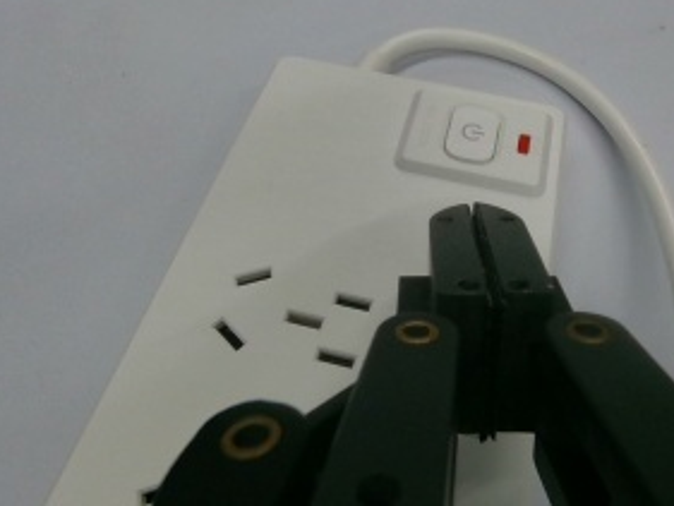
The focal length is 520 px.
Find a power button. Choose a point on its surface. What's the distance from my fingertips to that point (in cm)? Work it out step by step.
Where the fingertips would meet: at (462, 253), depth: about 11.4 cm
Power button: at (473, 133), depth: about 13.8 cm
Ahead = object depth - fingertip depth = 13.8 - 11.4 = 2.4 cm
Right of the fingertips: about 0.5 cm
Down from the fingertips: about -3.0 cm
Straight-line distance = sqrt(ahead^2 + right^2 + down^2) = sqrt(2.4^2 + 0.5^2 + (-3.0)^2) = 3.9 cm
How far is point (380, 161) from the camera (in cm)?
13.4
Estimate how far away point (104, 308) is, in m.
0.14
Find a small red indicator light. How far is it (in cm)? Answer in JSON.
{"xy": [526, 145], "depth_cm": 13.7}
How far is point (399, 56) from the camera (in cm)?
18.1
